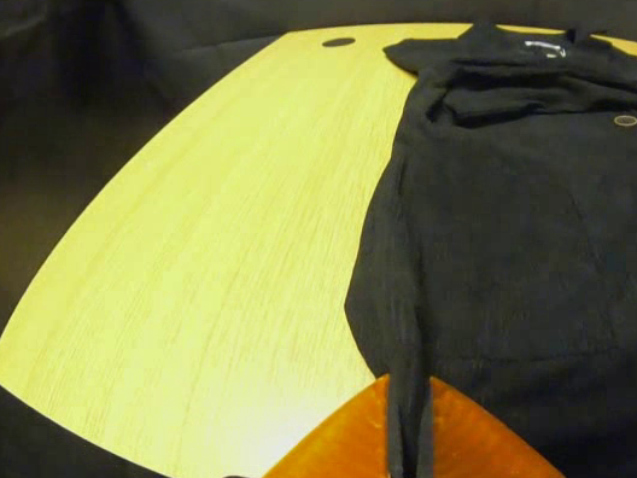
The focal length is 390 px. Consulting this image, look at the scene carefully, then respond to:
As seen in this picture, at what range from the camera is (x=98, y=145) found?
72.0 cm

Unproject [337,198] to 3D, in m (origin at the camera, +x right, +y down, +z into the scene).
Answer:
(0.011, -0.028, 0.236)

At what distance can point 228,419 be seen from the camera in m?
0.147

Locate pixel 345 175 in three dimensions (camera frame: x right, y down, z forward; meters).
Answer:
(0.017, -0.048, 0.253)

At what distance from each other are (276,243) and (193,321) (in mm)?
69

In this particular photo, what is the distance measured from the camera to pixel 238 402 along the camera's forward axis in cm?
15.3

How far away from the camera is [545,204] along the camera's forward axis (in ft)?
0.615

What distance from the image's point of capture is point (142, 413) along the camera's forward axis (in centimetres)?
15.5

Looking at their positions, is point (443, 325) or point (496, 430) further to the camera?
point (443, 325)

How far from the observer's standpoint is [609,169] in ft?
0.640

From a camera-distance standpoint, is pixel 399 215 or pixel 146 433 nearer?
pixel 146 433

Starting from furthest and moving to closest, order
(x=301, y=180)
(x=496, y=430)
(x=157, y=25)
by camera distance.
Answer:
(x=157, y=25), (x=301, y=180), (x=496, y=430)

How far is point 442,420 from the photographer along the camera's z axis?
0.342ft

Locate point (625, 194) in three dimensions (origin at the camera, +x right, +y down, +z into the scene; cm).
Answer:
(18.3, -3.0, 17.5)

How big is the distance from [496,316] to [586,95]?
0.250m

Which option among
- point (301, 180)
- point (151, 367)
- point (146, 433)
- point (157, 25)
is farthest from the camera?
point (157, 25)

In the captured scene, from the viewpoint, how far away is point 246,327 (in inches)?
7.11

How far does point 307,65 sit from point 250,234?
1.143 feet

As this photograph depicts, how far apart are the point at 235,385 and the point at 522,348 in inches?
4.94

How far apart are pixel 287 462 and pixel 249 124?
0.326 meters

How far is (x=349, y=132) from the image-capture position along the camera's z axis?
29.9 cm

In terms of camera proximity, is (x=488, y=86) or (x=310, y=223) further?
(x=488, y=86)
